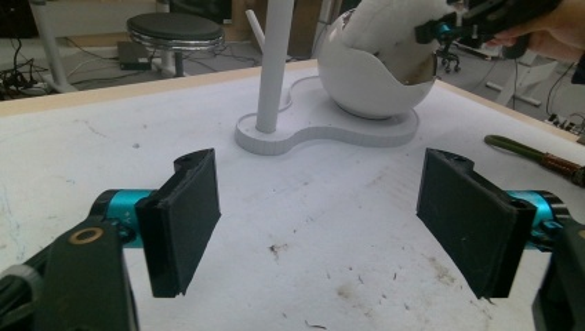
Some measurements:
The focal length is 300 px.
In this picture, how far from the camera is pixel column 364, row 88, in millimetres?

312 mm

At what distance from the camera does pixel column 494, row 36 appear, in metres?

0.315 m

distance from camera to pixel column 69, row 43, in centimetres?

199.9 cm

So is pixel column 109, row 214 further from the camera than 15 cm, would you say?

no

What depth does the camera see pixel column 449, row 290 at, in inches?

7.7 in

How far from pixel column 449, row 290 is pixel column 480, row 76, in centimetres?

368.2 cm

